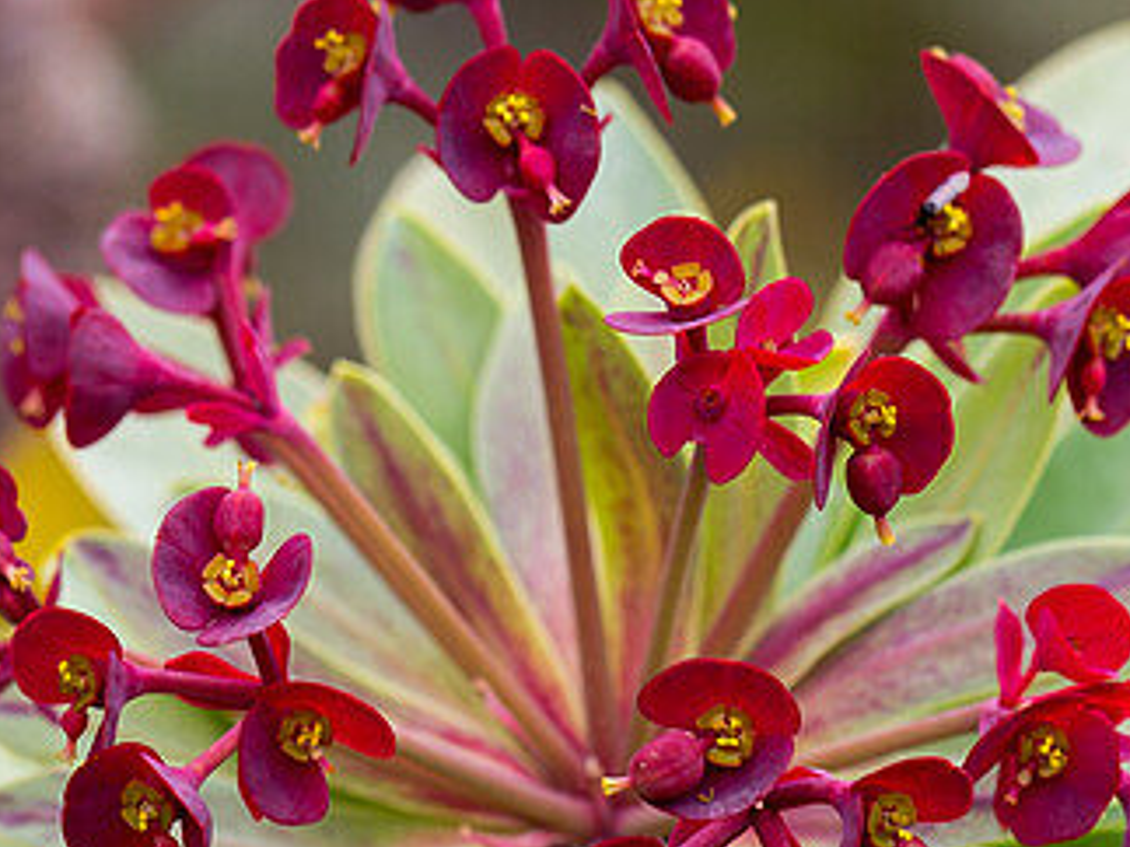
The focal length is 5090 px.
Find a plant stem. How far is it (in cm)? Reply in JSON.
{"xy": [568, 491], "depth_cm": 43.2}
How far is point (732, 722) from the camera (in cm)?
39.8
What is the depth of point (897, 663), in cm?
43.0
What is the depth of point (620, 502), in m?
0.441
